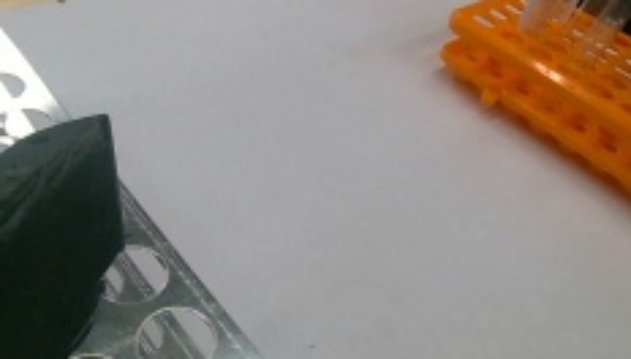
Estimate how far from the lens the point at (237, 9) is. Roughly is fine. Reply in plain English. The point at (237, 9) appears at a camera distance of 43cm.
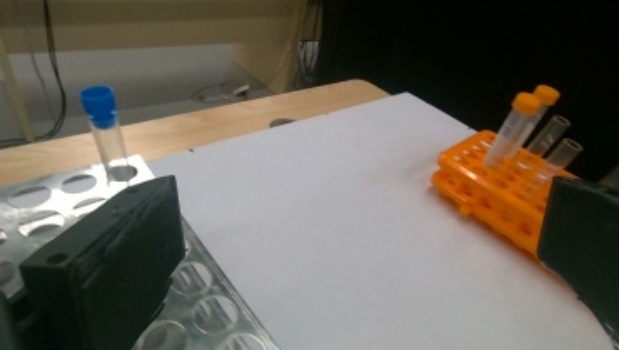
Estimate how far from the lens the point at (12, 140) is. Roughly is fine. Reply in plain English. The point at (12, 140) appears at a camera distance of 138cm.
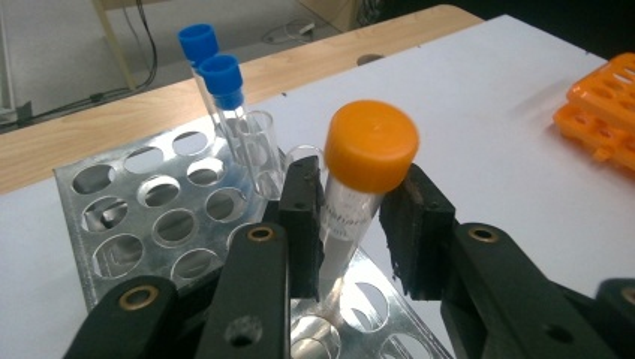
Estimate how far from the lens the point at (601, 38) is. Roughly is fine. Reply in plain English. The point at (601, 38) appears at a camera distance of 87cm.
